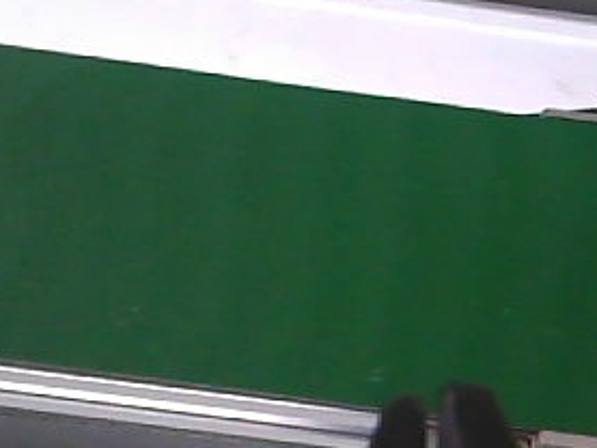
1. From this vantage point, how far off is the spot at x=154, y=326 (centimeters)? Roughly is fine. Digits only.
33
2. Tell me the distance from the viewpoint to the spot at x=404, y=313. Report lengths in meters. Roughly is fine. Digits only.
0.34
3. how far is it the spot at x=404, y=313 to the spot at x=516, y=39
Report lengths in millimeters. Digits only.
261
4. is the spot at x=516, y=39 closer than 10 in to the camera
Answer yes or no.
no
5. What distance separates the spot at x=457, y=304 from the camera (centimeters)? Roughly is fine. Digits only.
34
